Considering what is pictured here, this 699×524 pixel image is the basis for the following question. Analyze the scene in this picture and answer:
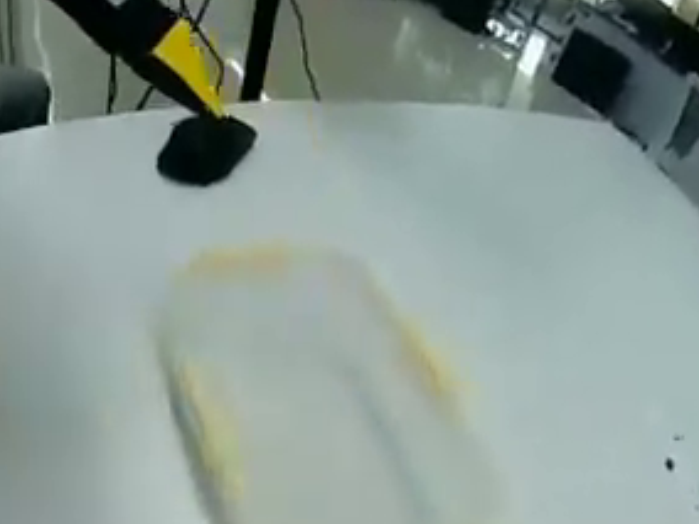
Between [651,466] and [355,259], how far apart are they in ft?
0.95

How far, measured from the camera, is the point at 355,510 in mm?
252

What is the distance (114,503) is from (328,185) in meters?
0.32

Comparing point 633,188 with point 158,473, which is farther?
point 633,188

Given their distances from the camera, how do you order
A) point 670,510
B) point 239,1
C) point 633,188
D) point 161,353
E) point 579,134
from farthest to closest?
1. point 239,1
2. point 579,134
3. point 633,188
4. point 670,510
5. point 161,353

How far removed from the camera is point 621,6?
369.4cm

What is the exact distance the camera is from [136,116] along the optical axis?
46.2 cm

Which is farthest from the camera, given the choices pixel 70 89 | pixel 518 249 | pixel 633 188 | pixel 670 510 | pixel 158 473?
pixel 70 89

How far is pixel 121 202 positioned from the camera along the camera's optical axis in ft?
1.21

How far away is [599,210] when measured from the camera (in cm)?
61.2

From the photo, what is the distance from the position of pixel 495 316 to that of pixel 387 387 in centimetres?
12.7

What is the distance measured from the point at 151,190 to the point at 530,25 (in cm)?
503.2

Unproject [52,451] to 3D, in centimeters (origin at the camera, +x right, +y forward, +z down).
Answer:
(-14.9, 22.0, 9.6)

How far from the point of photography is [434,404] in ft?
1.04

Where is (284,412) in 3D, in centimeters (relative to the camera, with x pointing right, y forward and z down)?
(-3.6, 28.2, 8.5)

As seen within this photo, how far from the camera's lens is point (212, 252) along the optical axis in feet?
1.17

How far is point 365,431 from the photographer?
0.29 meters

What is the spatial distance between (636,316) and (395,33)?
132.90 inches

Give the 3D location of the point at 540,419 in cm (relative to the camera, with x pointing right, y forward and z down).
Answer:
(13.7, 33.6, 10.5)

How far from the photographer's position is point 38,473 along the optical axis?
0.686 ft

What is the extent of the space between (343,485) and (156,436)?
4.09 inches

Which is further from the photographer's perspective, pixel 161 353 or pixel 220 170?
pixel 220 170

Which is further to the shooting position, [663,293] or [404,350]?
[663,293]
